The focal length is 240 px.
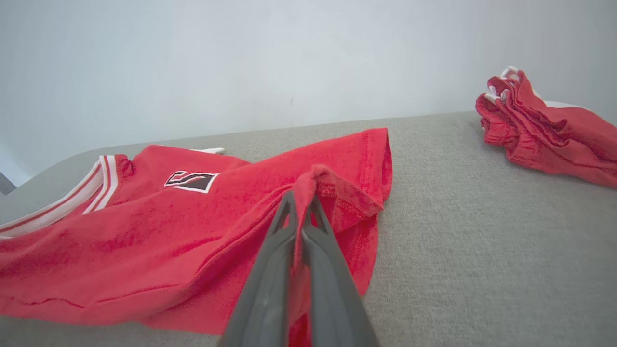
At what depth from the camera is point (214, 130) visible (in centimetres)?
61.9

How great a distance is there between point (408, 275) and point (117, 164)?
15.19 inches

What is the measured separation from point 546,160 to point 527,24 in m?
0.37

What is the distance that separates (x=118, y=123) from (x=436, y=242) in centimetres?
82.7

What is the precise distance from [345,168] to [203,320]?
0.16 metres

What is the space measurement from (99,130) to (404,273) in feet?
2.92

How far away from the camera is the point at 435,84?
47.7cm

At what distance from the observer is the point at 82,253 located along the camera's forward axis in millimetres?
183

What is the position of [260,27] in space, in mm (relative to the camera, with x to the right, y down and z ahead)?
(-98, -330, 464)

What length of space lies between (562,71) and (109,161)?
79.9 centimetres

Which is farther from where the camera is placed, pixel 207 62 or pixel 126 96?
pixel 126 96

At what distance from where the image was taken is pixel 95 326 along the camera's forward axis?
171mm

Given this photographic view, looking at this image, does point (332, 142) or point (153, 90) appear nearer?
point (332, 142)

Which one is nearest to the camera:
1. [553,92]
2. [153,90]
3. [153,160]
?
[153,160]

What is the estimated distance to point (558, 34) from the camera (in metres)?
0.39

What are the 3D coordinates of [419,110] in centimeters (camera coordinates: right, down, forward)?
(24.1, -17.9, 51.1)

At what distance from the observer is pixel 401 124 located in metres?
0.36

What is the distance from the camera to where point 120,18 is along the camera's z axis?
0.49m

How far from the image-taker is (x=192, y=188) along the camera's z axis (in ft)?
0.67

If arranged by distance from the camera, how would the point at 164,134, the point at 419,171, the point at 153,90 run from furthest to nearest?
the point at 164,134, the point at 153,90, the point at 419,171

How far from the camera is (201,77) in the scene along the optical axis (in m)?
0.54

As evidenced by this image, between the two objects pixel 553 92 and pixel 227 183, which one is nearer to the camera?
pixel 227 183

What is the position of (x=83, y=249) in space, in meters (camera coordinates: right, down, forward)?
(-0.184, 0.047, 0.184)
